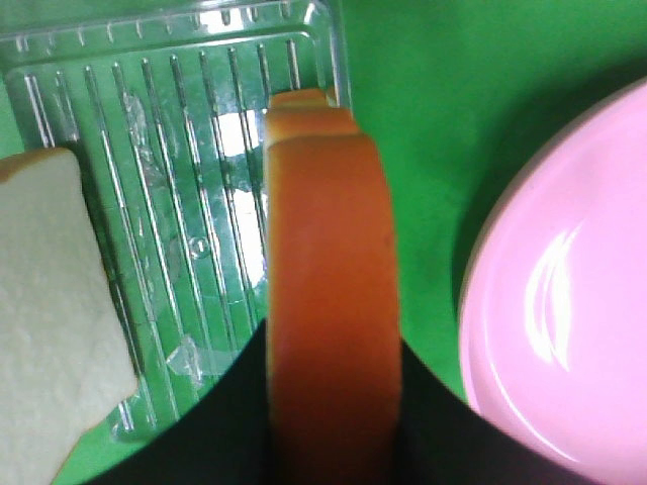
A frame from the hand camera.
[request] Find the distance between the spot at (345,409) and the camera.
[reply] around 0.072 meters
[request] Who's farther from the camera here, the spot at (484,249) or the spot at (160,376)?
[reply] the spot at (160,376)
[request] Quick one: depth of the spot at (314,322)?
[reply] around 0.071 meters
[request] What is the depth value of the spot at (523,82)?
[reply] around 0.195 meters
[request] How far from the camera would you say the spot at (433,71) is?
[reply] around 0.194 meters
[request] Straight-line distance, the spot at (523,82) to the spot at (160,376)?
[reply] around 0.199 meters
